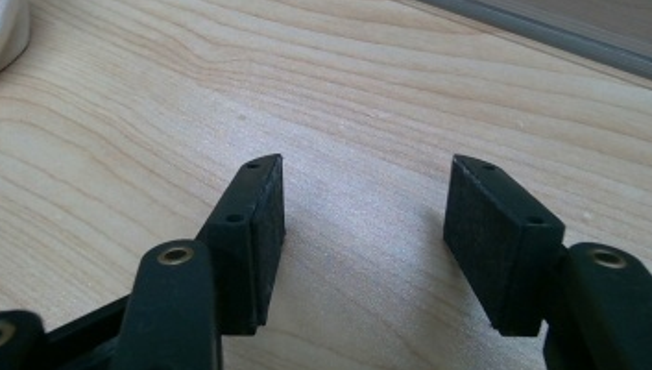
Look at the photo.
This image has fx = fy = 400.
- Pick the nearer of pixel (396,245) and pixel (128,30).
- Pixel (396,245).
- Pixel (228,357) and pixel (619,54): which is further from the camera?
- Pixel (619,54).
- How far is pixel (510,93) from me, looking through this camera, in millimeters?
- 131 millimeters.
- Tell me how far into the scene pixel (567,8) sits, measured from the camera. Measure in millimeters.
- 148 millimeters.
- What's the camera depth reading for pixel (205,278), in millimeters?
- 58 millimeters.
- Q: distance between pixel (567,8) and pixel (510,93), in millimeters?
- 51 millimeters.
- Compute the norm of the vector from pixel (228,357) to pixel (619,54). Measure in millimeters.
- 158 millimeters.
